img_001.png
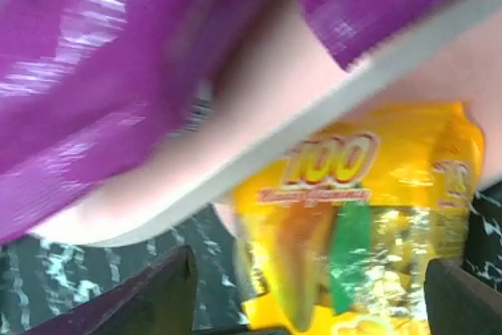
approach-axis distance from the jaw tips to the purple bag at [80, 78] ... 1.9 cm
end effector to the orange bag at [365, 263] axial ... 5.1 cm
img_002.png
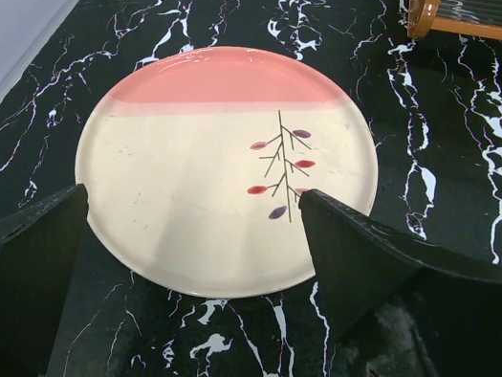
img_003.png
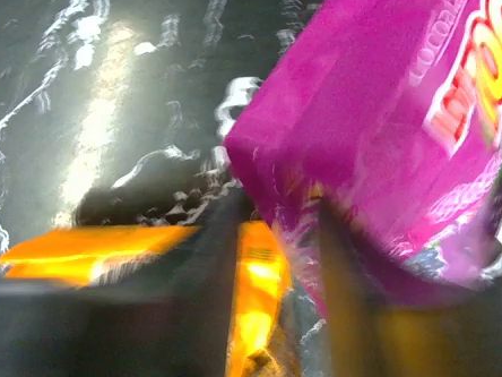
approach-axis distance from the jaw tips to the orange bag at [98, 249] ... 1.3 cm
